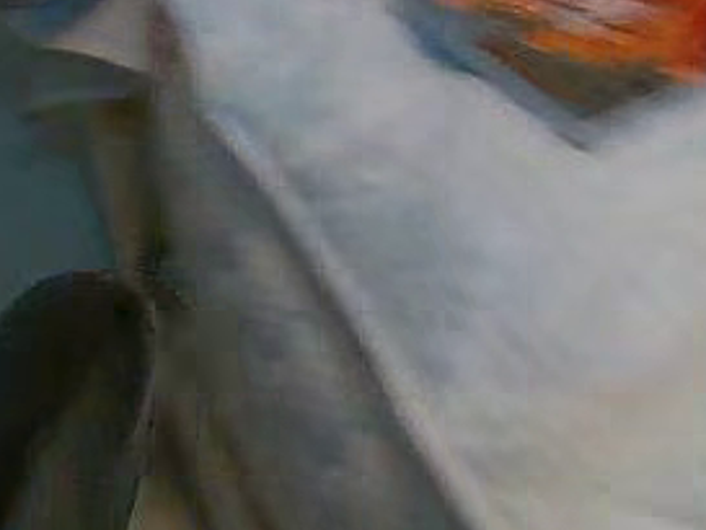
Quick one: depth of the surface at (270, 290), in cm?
48.1 cm

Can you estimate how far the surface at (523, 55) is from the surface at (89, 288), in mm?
366 mm

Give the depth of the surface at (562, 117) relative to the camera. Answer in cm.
41.2 cm

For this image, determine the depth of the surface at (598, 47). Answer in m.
0.439 m

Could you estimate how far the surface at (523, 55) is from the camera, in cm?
43.9 cm

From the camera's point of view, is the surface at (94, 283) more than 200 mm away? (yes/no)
No

